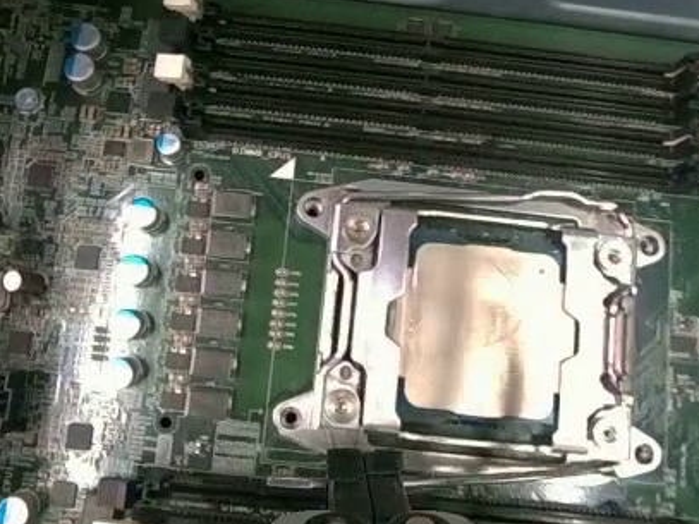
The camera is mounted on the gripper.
The cpu cover seen at <352, 383> — depth? A rough figure will do. Reply in plain English.
=> The camera is separated from the cpu cover seen at <352, 383> by 18cm.
Find the distance between the green circuit board seen at <19, 141> and the camera. A rough figure will do. Reply in plain English.
=> Along the camera's viewing axis, the green circuit board seen at <19, 141> is 18cm out.
how far away is point <277, 394> from the camera in this shot
A rough figure will do. Reply in plain English.
=> Point <277, 394> lies at roughly 18cm from the camera.
In this photo, does point <550, 45> lie less than 44cm from the point the shot was taken from?
=> yes
Please report the distance between the lens and point <322, 359>. A rough figure will do. Reply in plain English.
=> Point <322, 359> lies at roughly 18cm from the camera.
